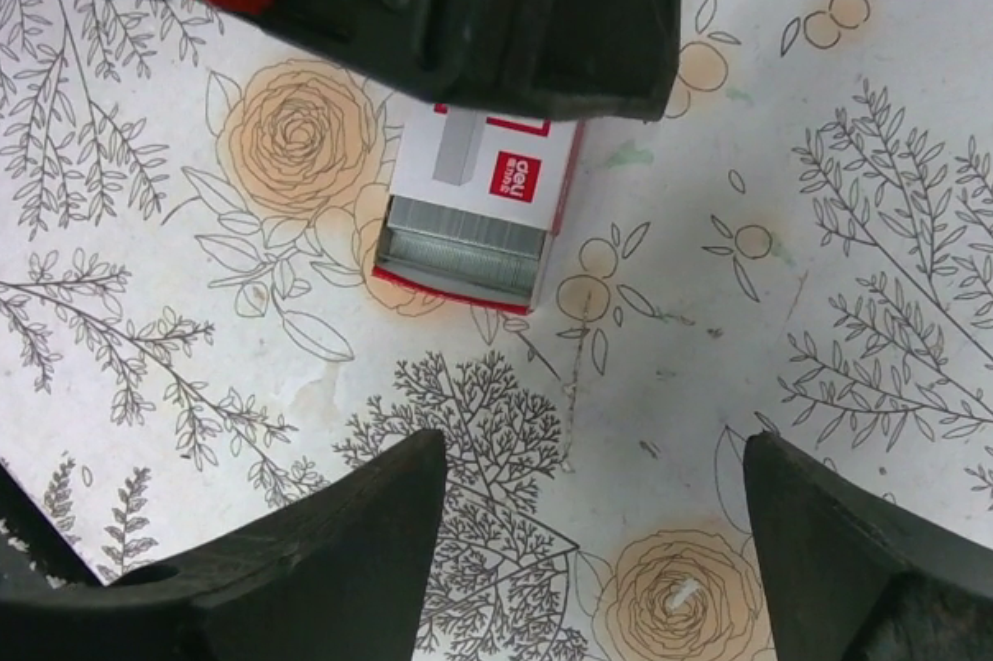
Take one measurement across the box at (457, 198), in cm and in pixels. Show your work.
Physical size ≈ 3.9 cm
Edge pixels: (392, 183), (559, 221)
Size in pixels = sqrt((559 - 392)^2 + (221 - 183)^2) = 171 px
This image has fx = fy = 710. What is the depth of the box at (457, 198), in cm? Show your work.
Distance = focal length * physical size / size in pixels = 710 * 3.9 / 171 = 16.2 cm
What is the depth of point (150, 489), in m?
0.177
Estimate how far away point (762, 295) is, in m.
0.167
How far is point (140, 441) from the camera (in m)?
0.177
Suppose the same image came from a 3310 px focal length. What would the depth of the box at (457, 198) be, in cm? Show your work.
Distance = focal length * physical size / size in pixels = 3310 * 3.9 / 171 = 75.5 cm
